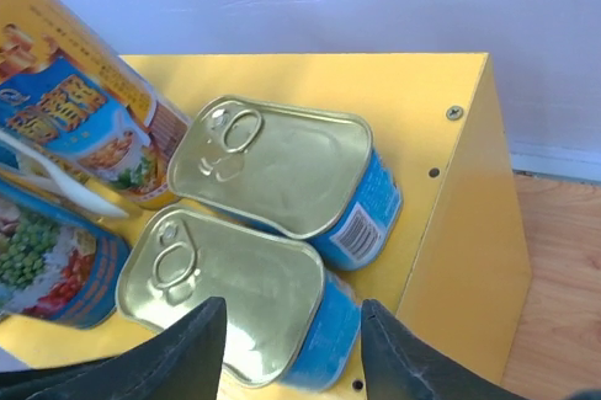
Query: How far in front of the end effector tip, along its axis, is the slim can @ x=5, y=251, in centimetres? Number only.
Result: 5.8
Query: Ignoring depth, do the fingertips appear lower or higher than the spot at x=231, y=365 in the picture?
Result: higher
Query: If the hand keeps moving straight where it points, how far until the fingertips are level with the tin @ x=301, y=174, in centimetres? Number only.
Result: 6.8
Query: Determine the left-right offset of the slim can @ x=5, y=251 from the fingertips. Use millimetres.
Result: left: 134
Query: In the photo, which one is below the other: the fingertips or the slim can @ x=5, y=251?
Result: the fingertips
